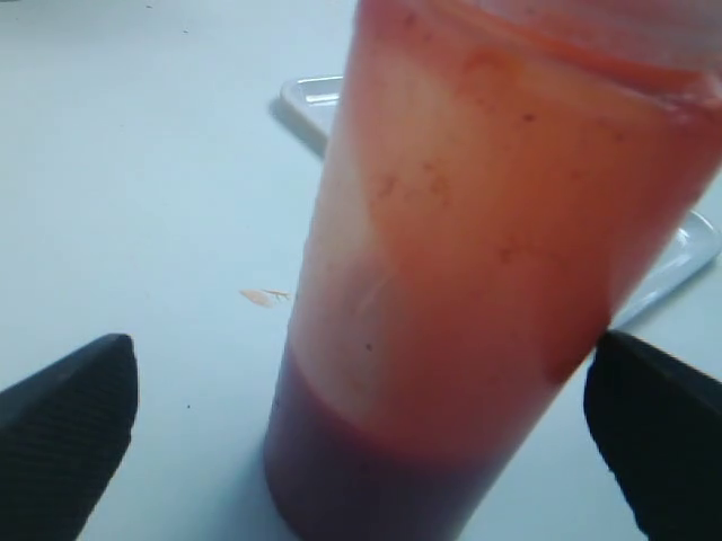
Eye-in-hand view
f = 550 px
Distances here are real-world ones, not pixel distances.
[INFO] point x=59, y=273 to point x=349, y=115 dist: 16.6 cm.
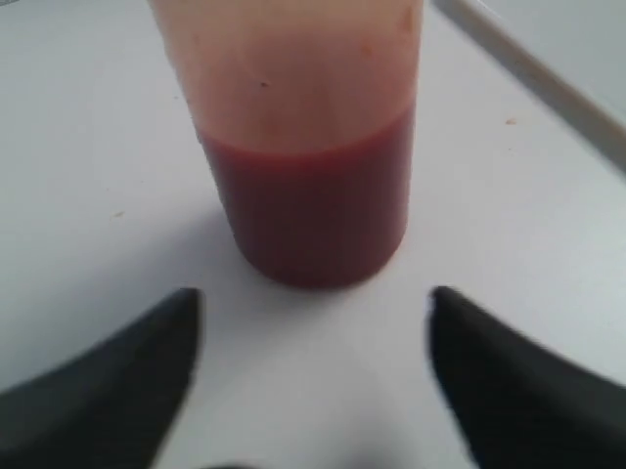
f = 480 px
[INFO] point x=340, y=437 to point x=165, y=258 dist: 9.2 cm.
